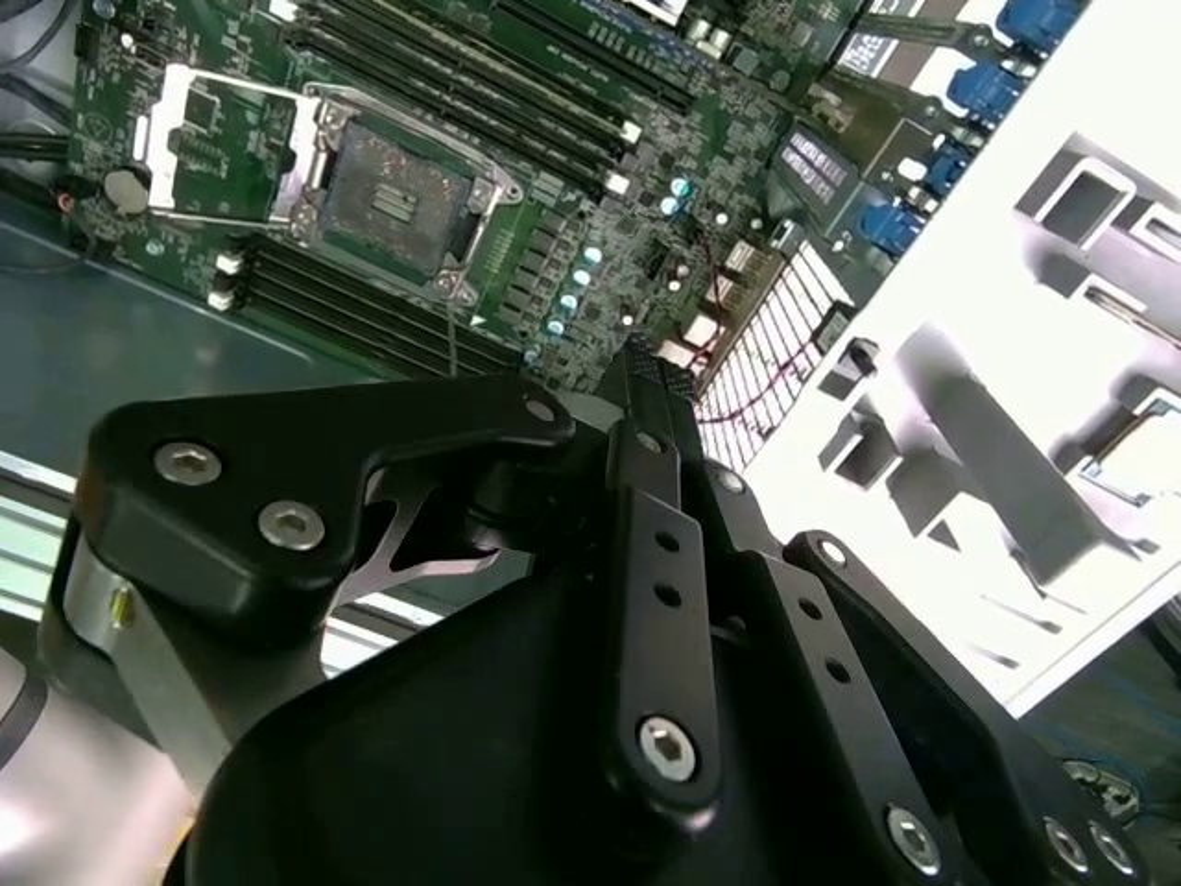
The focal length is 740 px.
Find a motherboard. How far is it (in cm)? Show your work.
Location: (416, 185)
Opposite edges: (83, 194), (764, 194)
Apparent size = 764 - 83 = 681 px
Physical size ~ 31.4 cm
Depth = focal length * physical size / apparent size = 740 * 31.4 / 681 = 34.1 cm
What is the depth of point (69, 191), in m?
0.327
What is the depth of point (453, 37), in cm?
29.9
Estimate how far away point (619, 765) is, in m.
0.059
